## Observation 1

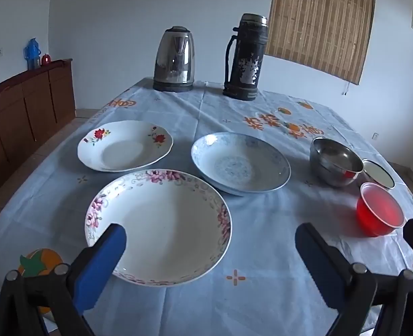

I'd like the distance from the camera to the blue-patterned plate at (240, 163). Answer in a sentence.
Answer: The camera's distance to the blue-patterned plate at (240, 163) comes out to 37.8 cm.
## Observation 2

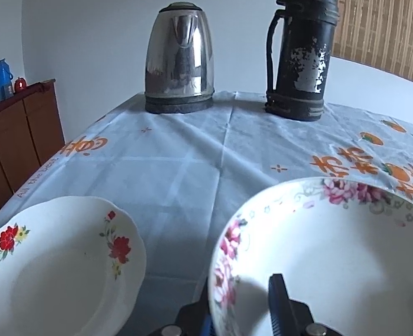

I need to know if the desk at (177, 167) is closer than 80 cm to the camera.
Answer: yes
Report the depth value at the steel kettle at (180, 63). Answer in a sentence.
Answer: The camera sees the steel kettle at (180, 63) at a depth of 49.9 cm.
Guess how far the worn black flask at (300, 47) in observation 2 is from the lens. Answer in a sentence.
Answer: In camera coordinates, the worn black flask at (300, 47) in observation 2 has a depth of 44.0 cm.
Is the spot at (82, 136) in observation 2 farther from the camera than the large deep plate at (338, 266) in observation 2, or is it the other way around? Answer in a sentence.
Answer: Checking the spot at (82, 136) in observation 2 against the large deep plate at (338, 266) in observation 2, the farther from the camera turns out to be the spot at (82, 136) in observation 2.
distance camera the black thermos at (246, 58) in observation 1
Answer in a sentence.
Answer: The camera's distance to the black thermos at (246, 58) in observation 1 comes out to 63.6 cm.
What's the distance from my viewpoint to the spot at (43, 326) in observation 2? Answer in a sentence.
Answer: Seen from the camera, the spot at (43, 326) in observation 2 lies at a depth of 13.1 cm.
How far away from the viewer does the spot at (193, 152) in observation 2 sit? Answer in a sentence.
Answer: The camera is separated from the spot at (193, 152) in observation 2 by 36.1 cm.
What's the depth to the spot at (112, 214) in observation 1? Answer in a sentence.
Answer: Judging by eye, the spot at (112, 214) in observation 1 is 24.2 cm from the camera.
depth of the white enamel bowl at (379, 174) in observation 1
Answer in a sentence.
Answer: Along the camera's viewing axis, the white enamel bowl at (379, 174) in observation 1 is 37.5 cm out.
